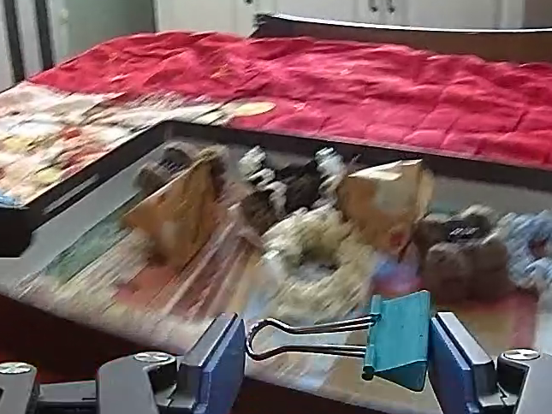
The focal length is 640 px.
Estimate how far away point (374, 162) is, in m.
0.409
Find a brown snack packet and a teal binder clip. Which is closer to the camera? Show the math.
Brown snack packet: pixel (382, 200), depth ≈ 31.8 cm
Teal binder clip: pixel (391, 354), depth ≈ 13.5 cm
Depths: 13.5 < 31.8
Closer: teal binder clip
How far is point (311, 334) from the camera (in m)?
0.289
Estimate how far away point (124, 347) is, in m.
0.233
